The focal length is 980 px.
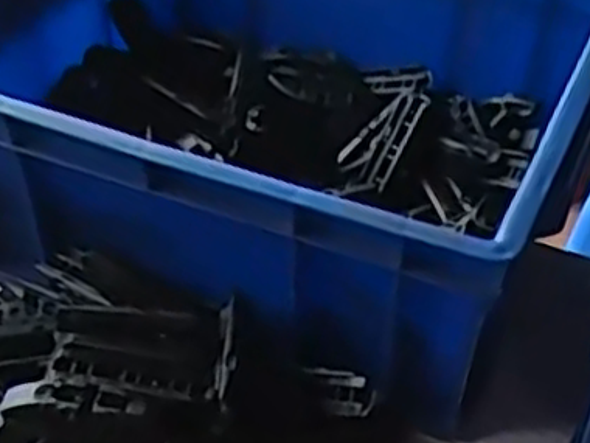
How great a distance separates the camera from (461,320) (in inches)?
16.95

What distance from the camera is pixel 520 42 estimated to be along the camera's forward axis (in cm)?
60.7

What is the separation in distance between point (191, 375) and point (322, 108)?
0.25 meters

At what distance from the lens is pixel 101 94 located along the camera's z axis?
68.6 cm

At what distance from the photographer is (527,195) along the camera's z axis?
0.42 meters

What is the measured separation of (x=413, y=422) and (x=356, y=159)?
0.20m

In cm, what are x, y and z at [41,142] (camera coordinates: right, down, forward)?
(-11.8, -3.6, 47.0)

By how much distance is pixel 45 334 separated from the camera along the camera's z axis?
0.46m

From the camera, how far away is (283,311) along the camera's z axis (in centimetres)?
45.8

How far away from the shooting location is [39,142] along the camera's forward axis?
1.545 ft

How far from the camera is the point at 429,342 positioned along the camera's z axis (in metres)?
0.45

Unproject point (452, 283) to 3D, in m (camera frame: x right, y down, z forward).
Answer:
(0.066, 0.026, 0.410)

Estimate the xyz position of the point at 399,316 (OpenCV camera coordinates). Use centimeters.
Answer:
(4.7, 4.3, 44.0)

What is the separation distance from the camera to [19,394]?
1.382 feet
